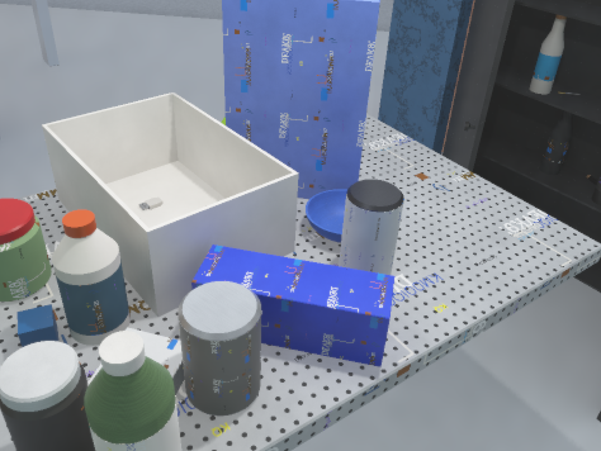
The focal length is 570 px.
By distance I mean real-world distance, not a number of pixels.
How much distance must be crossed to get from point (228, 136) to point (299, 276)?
262 mm

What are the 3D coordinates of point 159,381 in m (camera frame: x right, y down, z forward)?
(-0.103, 0.114, 0.417)

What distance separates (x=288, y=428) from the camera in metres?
0.54

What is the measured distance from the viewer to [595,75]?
1.66 metres

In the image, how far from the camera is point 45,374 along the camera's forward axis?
43.7cm

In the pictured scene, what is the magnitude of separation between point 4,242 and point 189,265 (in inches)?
7.76

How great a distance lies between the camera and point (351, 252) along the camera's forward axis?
26.43 inches

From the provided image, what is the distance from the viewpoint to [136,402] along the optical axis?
1.316 feet

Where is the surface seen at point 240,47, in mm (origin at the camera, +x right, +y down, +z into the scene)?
(-79, -233, 733)

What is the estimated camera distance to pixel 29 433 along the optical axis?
0.44 meters

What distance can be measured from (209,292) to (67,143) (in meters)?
0.40

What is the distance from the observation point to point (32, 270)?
0.64 m

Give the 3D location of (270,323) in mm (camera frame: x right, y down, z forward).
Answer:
(-31, 103, 598)

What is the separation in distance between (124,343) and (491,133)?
6.006 ft

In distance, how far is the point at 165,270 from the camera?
61.5cm

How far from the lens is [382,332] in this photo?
1.874ft
